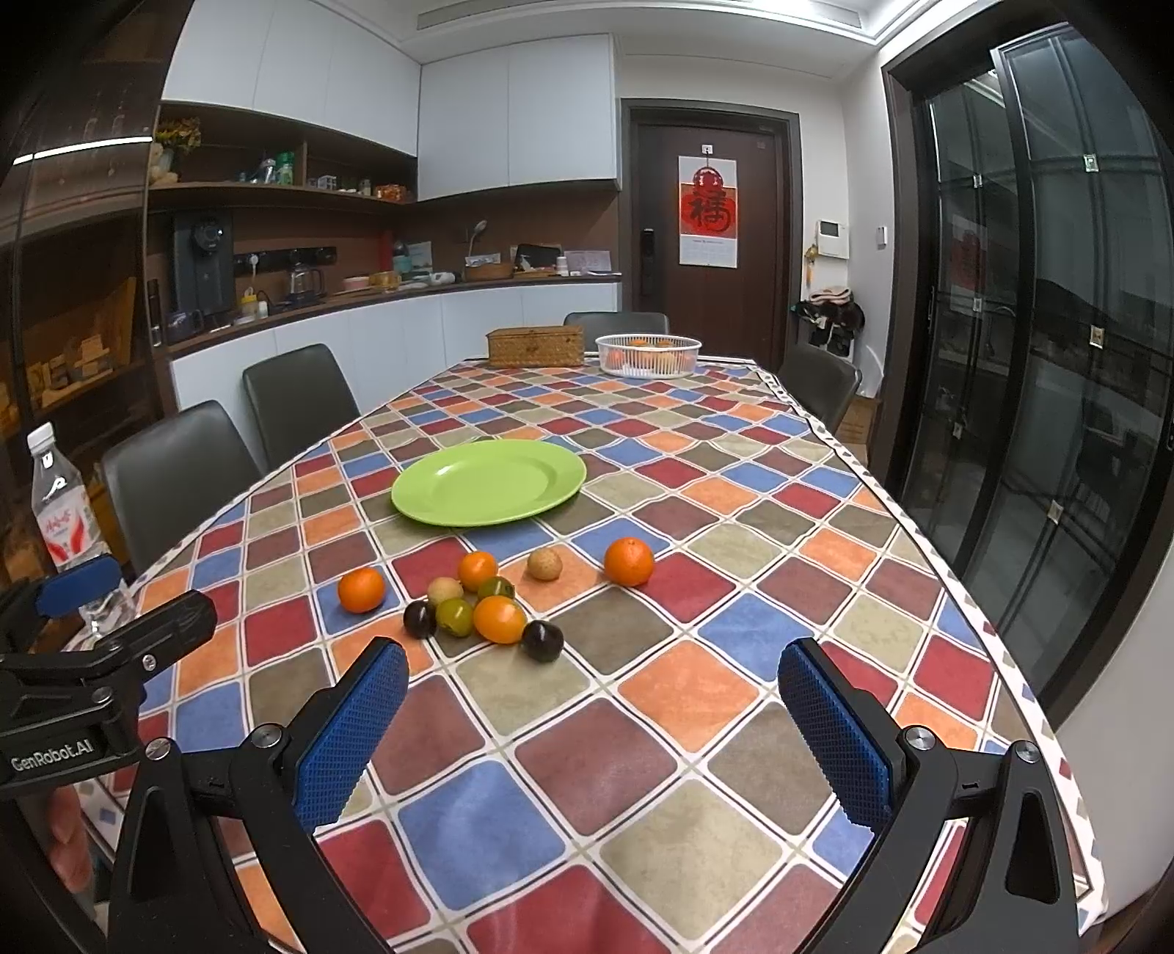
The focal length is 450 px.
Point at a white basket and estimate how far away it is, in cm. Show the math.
Location: (625, 356)
Edge pixels: (599, 356), (697, 356)
Apparent size = 697 - 599 = 98 px
Physical size ~ 23.4 cm
Distance from the camera = focal length * physical size / apparent size = 450 * 23.4 / 98 = 107.4 cm
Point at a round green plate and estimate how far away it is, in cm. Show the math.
Location: (486, 481)
Edge pixels: (392, 492), (585, 473)
Apparent size = sqrt((585 - 392)**2 + (492 - 473)**2) = 194 px
Physical size ~ 21.9 cm
Distance from the camera = focal length * physical size / apparent size = 450 * 21.9 / 194 = 50.8 cm
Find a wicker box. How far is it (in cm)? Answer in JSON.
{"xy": [556, 346], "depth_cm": 112.0}
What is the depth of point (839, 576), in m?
0.354
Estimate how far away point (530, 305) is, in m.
2.038
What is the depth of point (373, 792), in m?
0.189
